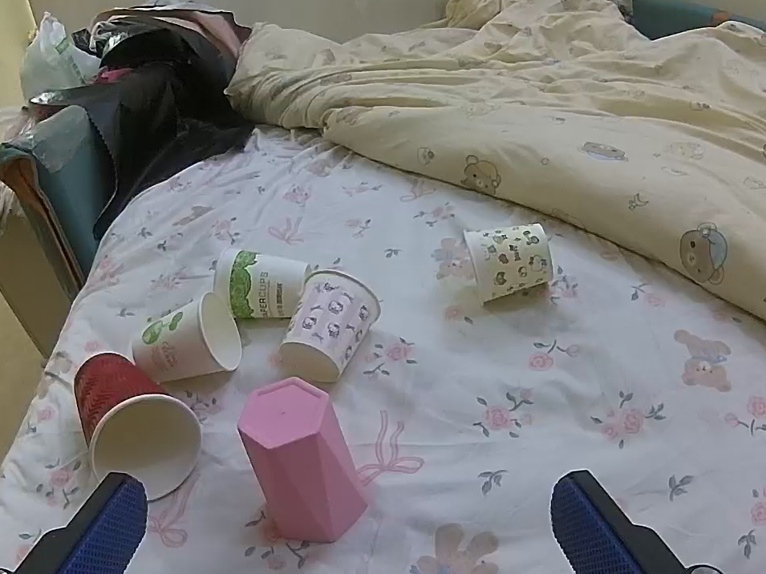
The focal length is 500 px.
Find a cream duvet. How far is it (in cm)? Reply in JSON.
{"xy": [690, 140], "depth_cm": 48.8}
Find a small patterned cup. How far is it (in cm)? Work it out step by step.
Pixel: (509, 260)
Edges: (503, 227), (520, 293)
Size in the image = sqrt((520 - 503)^2 + (293 - 227)^2) = 68 px
Actual size ≈ 5.9 cm
Distance = focal length * actual size / size in the image = 500 * 5.9 / 68 = 43.4 cm
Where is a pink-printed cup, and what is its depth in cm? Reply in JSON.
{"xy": [333, 325], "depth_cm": 38.0}
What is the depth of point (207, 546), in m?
0.299
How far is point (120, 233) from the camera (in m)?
0.650
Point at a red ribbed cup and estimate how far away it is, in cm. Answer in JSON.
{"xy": [132, 425], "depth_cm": 31.7}
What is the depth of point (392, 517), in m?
0.300
